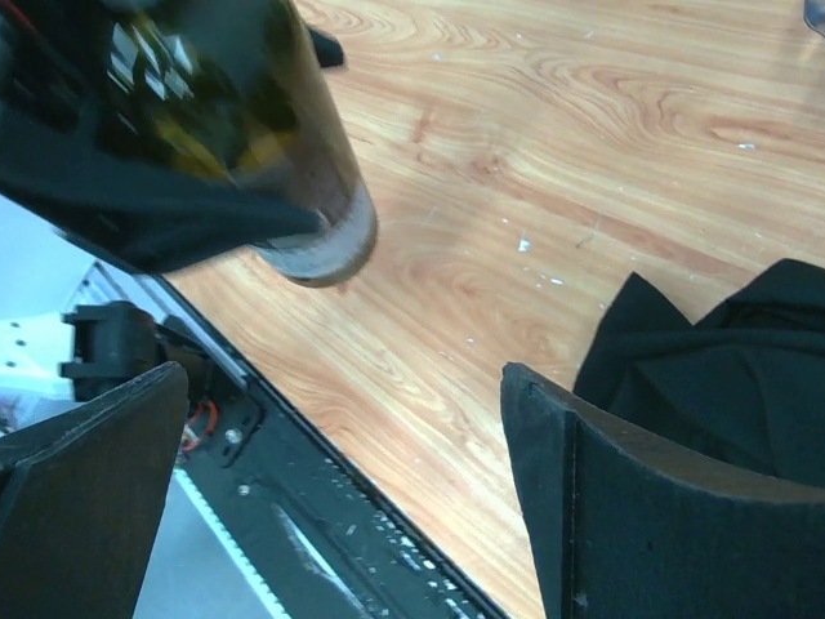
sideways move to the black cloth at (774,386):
right 20 centimeters
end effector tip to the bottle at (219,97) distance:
10 centimeters
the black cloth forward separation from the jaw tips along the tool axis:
6 centimeters
